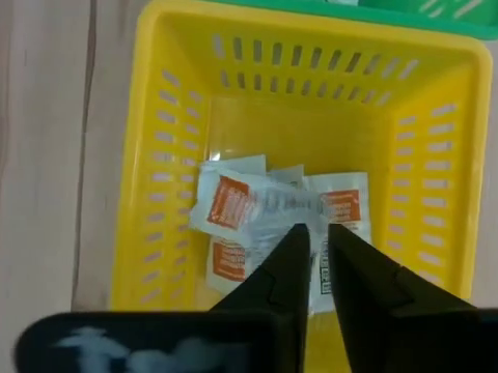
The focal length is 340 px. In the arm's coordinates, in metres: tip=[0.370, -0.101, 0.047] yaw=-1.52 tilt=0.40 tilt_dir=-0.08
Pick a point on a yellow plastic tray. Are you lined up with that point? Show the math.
Yellow plastic tray: at (334, 94)
Spot straight below the gripper: (309, 229)
Error right in the image ≈ 0.009 m
Error up in the image ≈ 0.061 m
Image right, in the arm's axes = (cos(yaw), sin(yaw)) = (cos(-1.52), sin(-1.52)) = (0.051, -0.999)
Image up, in the arm's axes = (-sin(yaw), cos(yaw)) = (0.999, 0.051)
Move = error right × image right + error up × image up = 0.009 × (0.051, -0.999) + 0.061 × (0.999, 0.051) = (0.061, -0.006) m
Target = tip + move = (0.370, -0.101) + (0.061, -0.006) = (0.431, -0.107) m
Distance to move = √(0.061² + (-0.006)²) = 0.061 m
Lined up (within 0.02 m)? 0.061 ≥ 0.02, so no
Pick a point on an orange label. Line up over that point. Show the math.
Orange label: at (230, 203)
Spot straight below the gripper: (309, 229)
Error right in the image ≈ -0.034 m
Error up in the image ≈ 0.013 m
Image right, in the arm's axes = (cos(yaw), sin(yaw)) = (cos(-1.52), sin(-1.52)) = (0.051, -0.999)
Image up, in the arm's axes = (-sin(yaw), cos(yaw)) = (0.999, 0.051)
Move = error right × image right + error up × image up = -0.034 × (0.051, -0.999) + 0.013 × (0.999, 0.051) = (0.011, 0.035) m
Target = tip + move = (0.370, -0.101) + (0.011, 0.035) = (0.381, -0.066) m
Distance to move = √(0.011² + 0.035²) = 0.037 m
Lined up before the move (within 0.02 m)? 0.037 ≥ 0.02, so no
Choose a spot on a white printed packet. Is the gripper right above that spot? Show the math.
White printed packet: at (226, 274)
Spot straight below the gripper: (309, 229)
Error right in the image ≈ -0.037 m
Error up in the image ≈ -0.018 m
Image right, in the arm's axes = (cos(yaw), sin(yaw)) = (cos(-1.52), sin(-1.52)) = (0.051, -0.999)
Image up, in the arm's axes = (-sin(yaw), cos(yaw)) = (0.999, 0.051)
Move = error right × image right + error up × image up = -0.037 × (0.051, -0.999) + (-0.018) × (0.999, 0.051) = (-0.020, 0.036) m
Target = tip + move = (0.370, -0.101) + (-0.020, 0.036) = (0.350, -0.065) m
Distance to move = √((-0.020)² + 0.036²) = 0.041 m
Lined up (within 0.02 m)? 0.041 ≥ 0.02, so no
